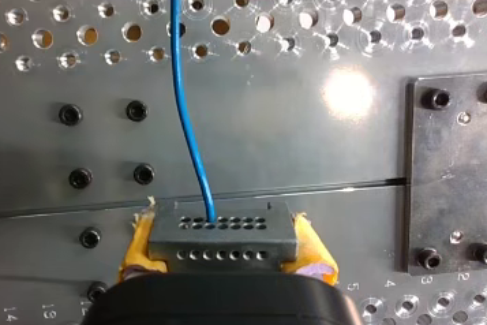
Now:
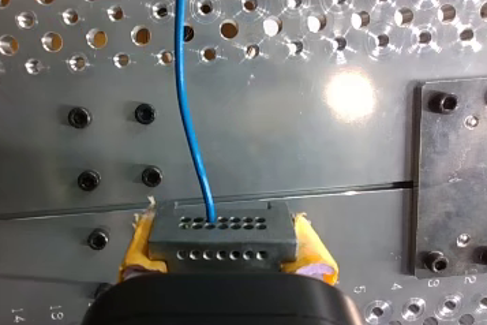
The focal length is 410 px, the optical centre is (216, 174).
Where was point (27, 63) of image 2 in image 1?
[18, 60]
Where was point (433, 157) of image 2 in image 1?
[426, 154]
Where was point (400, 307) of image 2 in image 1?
[393, 305]
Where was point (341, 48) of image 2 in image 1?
[333, 44]
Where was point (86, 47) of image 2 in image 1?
[77, 44]
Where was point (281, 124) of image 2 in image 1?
[274, 121]
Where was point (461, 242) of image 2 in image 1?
[454, 239]
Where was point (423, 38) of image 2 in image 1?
[415, 34]
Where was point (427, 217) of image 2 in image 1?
[420, 214]
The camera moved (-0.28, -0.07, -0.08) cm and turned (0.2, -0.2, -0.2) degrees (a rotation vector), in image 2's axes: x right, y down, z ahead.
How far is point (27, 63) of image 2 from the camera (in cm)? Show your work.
Same point in image 1: (18, 60)
Lens distortion: small
With the camera's turn undone = (18, 60) rotated by (-0.2, 0.2, 0.2) degrees = (20, 61)
Disparity in x = 20 − 27 = -7 px, too small to triangulate
Estimated depth ≈ 18.8 cm
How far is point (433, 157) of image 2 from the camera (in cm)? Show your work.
Same point in image 1: (426, 154)
Lens distortion: small
With the camera's turn undone = (426, 154) rotated by (-0.2, 0.2, 0.2) degrees = (428, 156)
Disparity in x = 428 − 433 = -5 px, too small to triangulate
Estimated depth ≈ 20.1 cm
